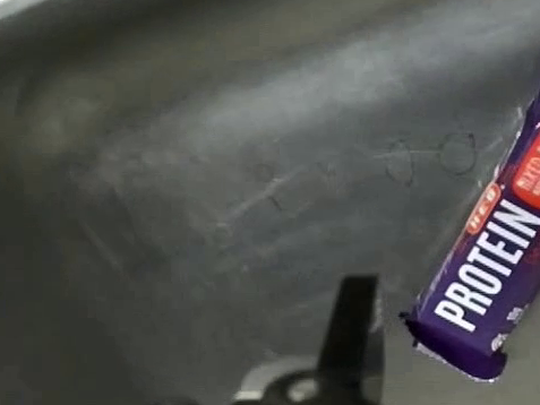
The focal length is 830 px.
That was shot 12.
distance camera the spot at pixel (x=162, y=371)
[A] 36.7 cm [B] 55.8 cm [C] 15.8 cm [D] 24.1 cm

[A] 36.7 cm

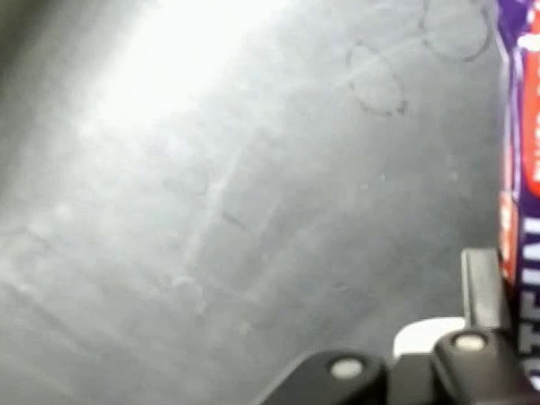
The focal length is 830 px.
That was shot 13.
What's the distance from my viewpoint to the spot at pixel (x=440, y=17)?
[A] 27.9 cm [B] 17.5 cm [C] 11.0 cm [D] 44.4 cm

[B] 17.5 cm

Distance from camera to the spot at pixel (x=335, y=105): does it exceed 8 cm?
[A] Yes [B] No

[A] Yes

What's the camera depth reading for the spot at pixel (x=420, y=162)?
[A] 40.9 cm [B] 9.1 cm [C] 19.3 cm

[C] 19.3 cm

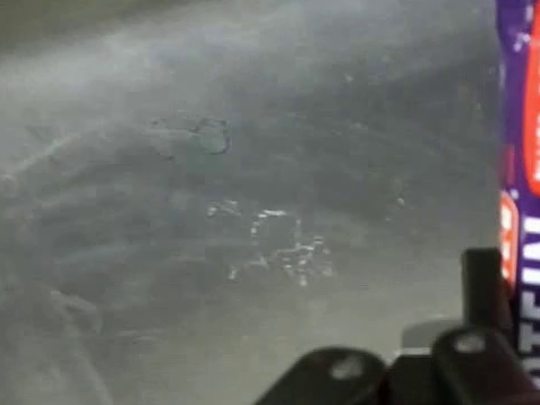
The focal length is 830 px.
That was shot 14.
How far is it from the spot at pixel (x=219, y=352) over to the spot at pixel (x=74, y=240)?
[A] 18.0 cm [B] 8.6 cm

[B] 8.6 cm

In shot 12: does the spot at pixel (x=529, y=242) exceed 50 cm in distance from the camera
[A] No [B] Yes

[A] No

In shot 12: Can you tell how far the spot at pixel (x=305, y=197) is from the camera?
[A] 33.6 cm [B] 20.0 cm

[A] 33.6 cm

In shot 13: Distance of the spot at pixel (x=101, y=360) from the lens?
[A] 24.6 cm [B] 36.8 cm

[A] 24.6 cm

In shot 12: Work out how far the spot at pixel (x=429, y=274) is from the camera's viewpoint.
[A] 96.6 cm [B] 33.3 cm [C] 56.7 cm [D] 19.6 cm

[B] 33.3 cm

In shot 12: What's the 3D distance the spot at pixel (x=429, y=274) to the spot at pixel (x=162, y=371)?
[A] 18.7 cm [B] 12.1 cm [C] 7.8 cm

[B] 12.1 cm

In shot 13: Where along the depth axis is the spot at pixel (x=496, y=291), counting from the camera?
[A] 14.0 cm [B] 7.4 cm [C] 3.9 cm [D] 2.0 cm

[A] 14.0 cm

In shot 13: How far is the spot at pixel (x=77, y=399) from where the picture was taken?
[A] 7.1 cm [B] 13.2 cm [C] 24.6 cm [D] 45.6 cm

[C] 24.6 cm

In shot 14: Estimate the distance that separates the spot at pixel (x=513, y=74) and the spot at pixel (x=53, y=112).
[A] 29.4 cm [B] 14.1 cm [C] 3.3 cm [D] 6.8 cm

[A] 29.4 cm

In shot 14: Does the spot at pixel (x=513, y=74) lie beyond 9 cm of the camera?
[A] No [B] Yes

[B] Yes

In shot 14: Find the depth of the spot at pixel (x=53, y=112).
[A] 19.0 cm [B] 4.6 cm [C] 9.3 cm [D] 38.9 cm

[D] 38.9 cm

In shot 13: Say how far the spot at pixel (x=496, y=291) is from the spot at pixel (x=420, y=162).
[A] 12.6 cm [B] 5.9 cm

[B] 5.9 cm

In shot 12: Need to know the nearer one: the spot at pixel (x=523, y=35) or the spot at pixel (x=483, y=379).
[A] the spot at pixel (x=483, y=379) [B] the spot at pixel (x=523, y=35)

[B] the spot at pixel (x=523, y=35)

